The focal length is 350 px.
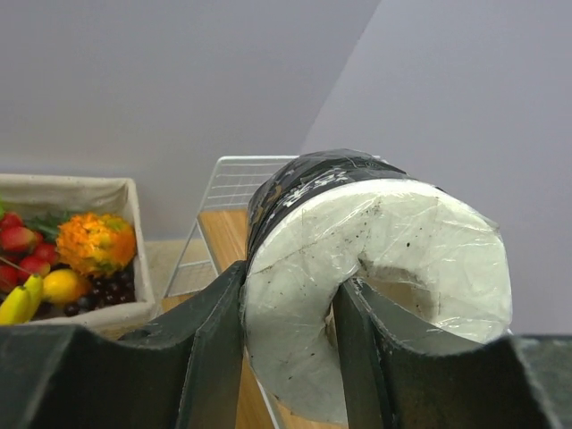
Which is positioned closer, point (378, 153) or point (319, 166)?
point (319, 166)

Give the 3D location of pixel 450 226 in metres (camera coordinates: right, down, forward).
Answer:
(0.051, 0.002, 0.114)

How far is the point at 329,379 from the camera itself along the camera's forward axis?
0.420 ft

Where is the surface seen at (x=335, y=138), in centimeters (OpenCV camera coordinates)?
(7.6, -14.4, 62.7)

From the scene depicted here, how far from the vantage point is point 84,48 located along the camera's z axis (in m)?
0.44

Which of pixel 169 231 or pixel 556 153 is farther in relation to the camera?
pixel 169 231

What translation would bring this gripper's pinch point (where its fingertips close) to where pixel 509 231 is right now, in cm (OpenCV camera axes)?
(24.6, -0.5, 24.3)

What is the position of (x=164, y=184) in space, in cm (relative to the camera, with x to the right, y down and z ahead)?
(-24.2, -6.7, 66.2)

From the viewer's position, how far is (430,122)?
470 millimetres

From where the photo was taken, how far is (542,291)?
0.37m

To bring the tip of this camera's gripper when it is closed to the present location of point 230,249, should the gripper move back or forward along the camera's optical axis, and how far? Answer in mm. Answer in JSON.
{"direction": "forward", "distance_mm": 160}

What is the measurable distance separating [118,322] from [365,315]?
1.557 feet

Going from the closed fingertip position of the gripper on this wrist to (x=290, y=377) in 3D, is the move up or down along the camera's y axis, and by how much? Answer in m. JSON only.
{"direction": "down", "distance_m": 0.039}

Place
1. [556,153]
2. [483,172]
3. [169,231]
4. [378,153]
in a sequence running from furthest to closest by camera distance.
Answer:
1. [169,231]
2. [378,153]
3. [483,172]
4. [556,153]

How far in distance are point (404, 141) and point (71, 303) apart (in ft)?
1.84

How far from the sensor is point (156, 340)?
0.207 ft

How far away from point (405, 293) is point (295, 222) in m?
0.05

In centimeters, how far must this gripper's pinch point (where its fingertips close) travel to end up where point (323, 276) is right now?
3.7

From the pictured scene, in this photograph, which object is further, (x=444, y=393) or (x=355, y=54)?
(x=355, y=54)

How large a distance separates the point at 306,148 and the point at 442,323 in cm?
61.0

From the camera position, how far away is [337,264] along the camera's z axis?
11.3 centimetres

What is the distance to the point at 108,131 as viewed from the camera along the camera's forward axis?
537 mm

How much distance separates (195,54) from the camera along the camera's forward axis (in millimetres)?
494

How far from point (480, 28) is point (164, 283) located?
674 mm

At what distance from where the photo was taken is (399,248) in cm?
11.4

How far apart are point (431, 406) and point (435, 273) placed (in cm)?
7.4

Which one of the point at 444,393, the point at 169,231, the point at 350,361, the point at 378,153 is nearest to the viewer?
the point at 444,393
